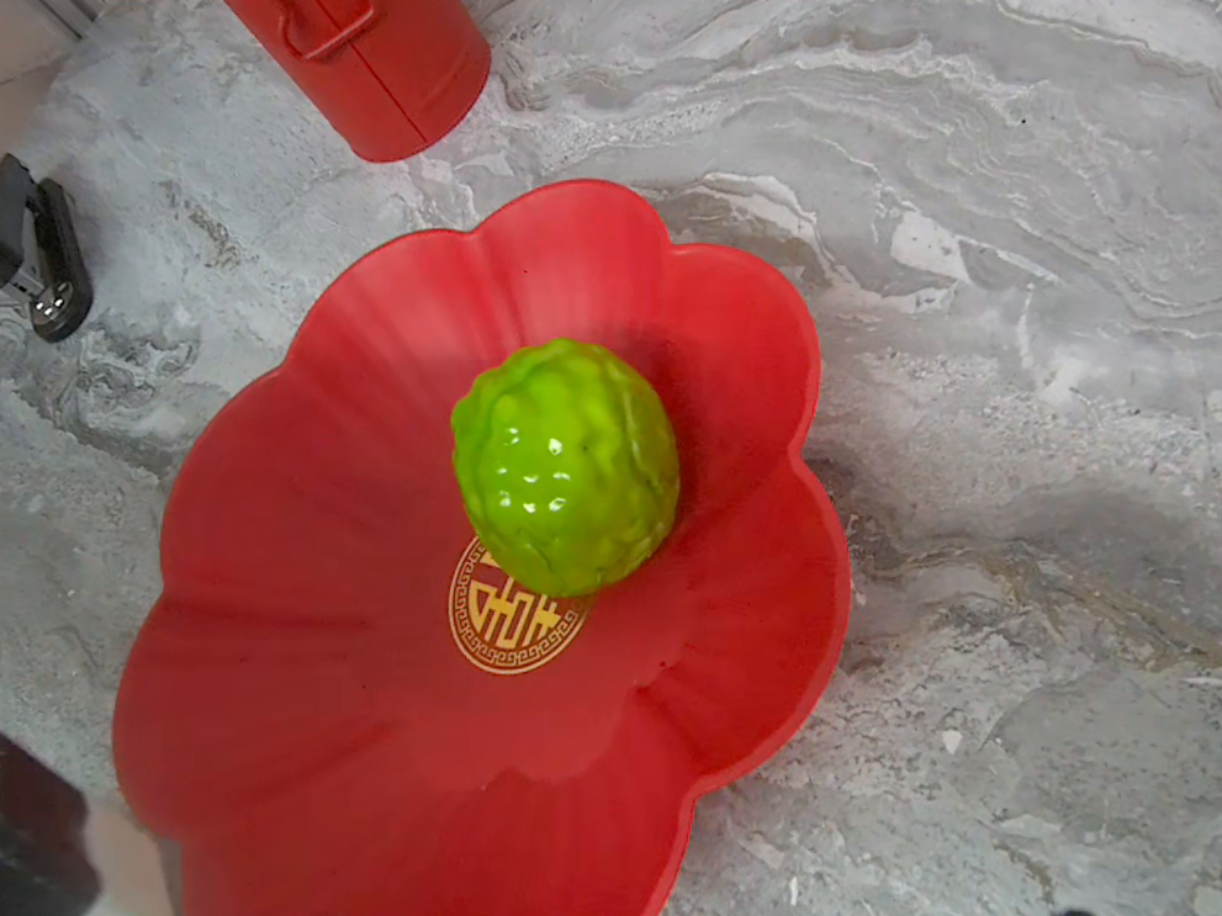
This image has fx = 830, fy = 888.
camera-to-bumpy green ball distance (centimeters) = 23.4
the bumpy green ball grasp width (centimeters) = 6.5
the red scalloped fruit bowl camera depth (centimeters) = 27.9
